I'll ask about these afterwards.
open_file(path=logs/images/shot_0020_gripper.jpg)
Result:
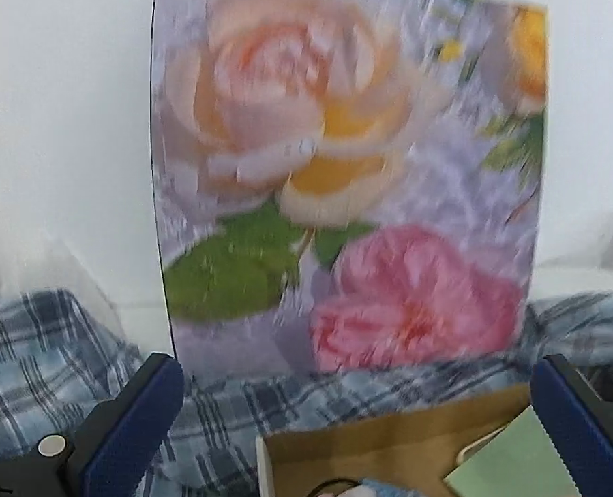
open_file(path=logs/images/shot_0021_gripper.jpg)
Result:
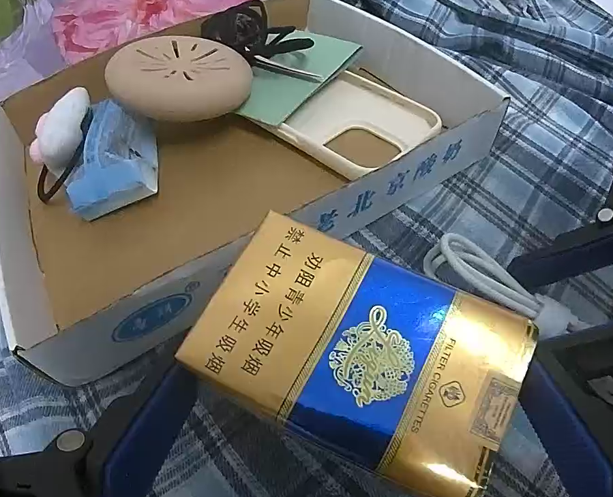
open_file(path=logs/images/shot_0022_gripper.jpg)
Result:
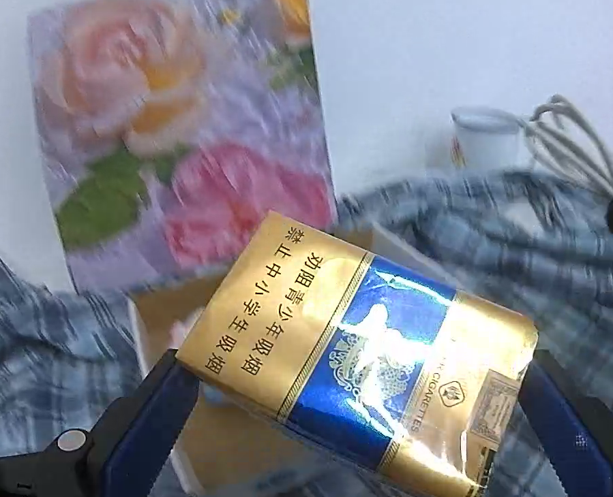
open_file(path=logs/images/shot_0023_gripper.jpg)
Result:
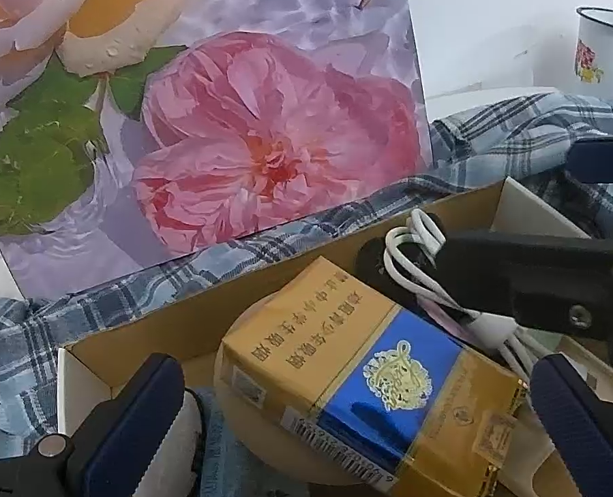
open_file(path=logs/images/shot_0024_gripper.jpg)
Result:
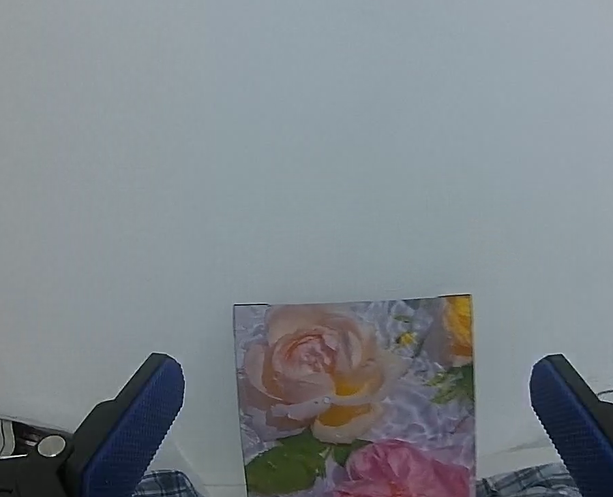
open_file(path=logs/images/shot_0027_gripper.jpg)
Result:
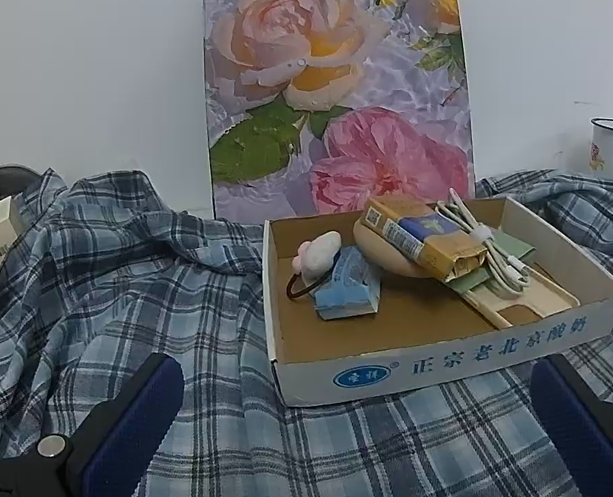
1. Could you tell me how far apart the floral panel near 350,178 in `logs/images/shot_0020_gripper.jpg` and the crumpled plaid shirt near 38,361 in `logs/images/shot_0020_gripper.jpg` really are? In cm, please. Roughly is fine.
I get 27 cm.
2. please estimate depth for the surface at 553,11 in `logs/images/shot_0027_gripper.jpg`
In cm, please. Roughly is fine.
46 cm.
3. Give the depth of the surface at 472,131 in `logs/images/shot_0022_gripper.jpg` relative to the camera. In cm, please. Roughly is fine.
Looks like 52 cm.
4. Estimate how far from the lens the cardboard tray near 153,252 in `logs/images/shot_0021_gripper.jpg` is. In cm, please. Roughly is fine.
Estimated at 18 cm.
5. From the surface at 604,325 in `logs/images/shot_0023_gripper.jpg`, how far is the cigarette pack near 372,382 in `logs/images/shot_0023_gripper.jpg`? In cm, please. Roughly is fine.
About 7 cm.
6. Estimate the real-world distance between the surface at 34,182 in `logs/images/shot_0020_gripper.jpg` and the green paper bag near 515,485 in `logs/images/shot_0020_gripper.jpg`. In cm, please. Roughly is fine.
Straight line: 45 cm.
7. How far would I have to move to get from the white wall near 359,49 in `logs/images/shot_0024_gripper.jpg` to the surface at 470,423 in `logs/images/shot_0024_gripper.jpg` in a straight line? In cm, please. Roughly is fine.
Roughly 52 cm.
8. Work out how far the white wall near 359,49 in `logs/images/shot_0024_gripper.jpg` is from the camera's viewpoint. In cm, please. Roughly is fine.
53 cm, roughly.
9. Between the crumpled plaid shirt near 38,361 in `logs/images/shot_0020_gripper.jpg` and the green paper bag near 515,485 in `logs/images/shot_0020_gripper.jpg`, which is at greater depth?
Probably the crumpled plaid shirt.
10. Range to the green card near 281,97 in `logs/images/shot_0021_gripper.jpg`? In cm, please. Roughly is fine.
Somewhere near 22 cm.
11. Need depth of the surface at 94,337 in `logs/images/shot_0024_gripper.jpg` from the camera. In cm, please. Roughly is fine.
Roughly 54 cm.
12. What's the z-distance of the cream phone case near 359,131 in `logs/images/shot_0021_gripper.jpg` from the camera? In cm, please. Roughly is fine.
It's about 23 cm away.
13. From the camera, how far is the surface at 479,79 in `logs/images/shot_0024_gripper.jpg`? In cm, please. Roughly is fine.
The surface at 479,79 in `logs/images/shot_0024_gripper.jpg` sits about 54 cm away.
